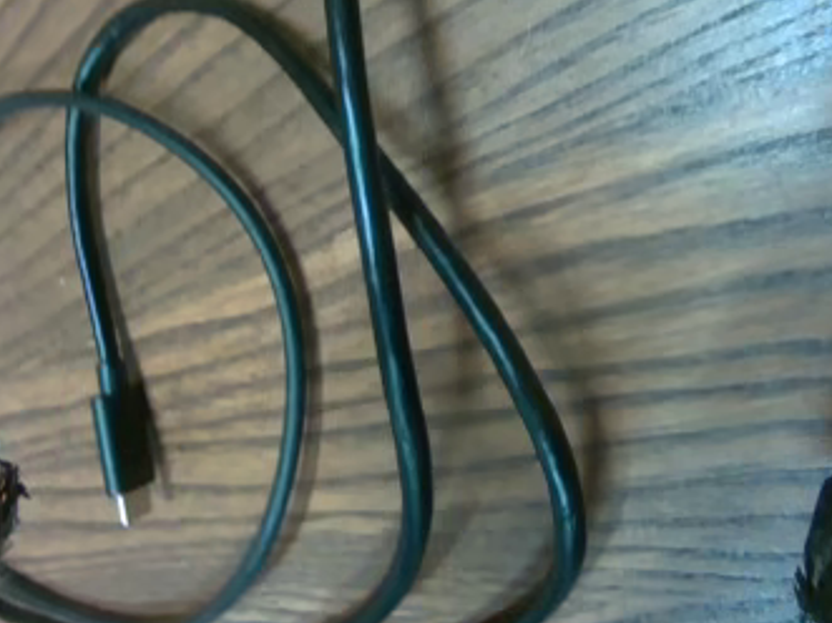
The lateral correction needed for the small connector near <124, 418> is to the left.
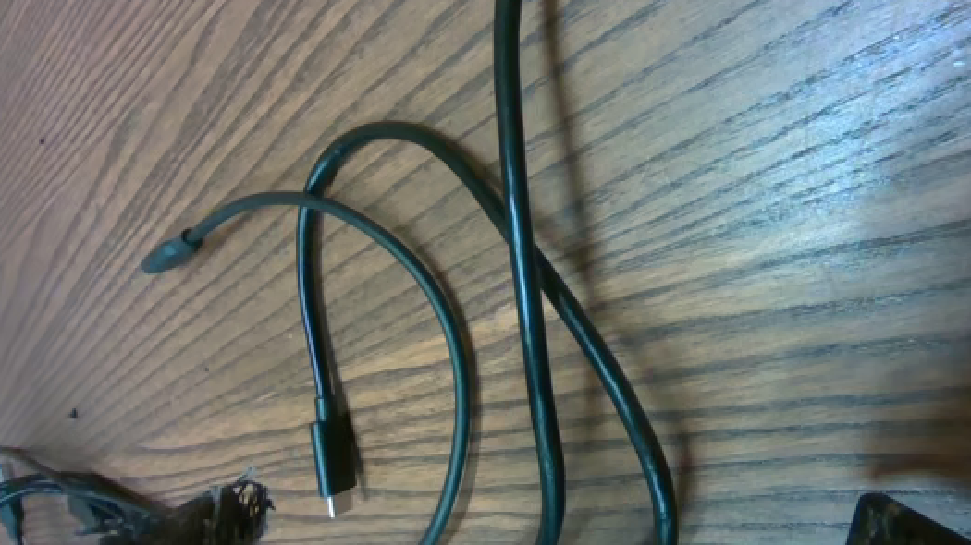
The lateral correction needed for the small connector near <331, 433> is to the left.
